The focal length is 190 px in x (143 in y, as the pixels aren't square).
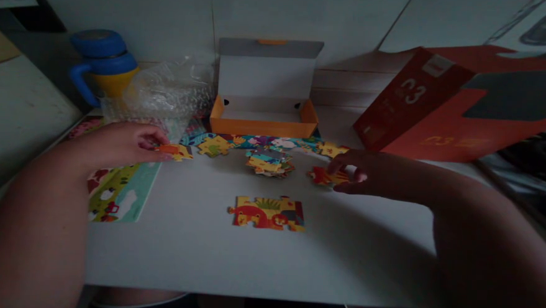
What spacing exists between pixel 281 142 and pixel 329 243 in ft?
0.792

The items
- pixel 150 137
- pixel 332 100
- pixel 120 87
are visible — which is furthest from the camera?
pixel 332 100

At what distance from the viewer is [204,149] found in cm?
37.7

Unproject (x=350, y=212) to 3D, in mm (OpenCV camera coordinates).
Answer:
(116, 118, 336)

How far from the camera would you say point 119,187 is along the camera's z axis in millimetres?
291

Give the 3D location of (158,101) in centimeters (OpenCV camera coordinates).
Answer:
(-21.0, -12.8, 31.3)

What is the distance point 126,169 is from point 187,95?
224 mm

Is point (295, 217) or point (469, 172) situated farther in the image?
point (469, 172)

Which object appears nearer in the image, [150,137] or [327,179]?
[150,137]

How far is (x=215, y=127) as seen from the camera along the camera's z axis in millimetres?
387

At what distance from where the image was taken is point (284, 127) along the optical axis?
40.9cm

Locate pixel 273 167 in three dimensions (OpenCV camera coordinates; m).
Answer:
(-0.001, 0.028, 0.325)

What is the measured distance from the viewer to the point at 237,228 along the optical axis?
287 millimetres

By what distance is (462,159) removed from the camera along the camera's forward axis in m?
0.464

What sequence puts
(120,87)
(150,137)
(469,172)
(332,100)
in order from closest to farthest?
(150,137) < (120,87) < (469,172) < (332,100)

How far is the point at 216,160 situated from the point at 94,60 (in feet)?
1.206

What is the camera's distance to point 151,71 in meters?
0.297

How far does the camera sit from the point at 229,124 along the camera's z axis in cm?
38.7

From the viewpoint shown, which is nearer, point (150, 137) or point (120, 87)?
point (150, 137)

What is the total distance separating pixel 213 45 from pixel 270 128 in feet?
0.886

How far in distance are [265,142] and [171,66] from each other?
276mm

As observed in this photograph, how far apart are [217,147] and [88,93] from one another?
30.9cm

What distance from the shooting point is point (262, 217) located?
30.5 centimetres
